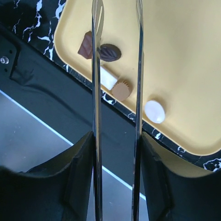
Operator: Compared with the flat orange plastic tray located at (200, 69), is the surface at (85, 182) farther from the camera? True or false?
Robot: False.
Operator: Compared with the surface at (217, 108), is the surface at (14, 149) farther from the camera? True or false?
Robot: True.
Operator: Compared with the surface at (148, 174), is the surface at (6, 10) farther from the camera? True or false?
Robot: True.
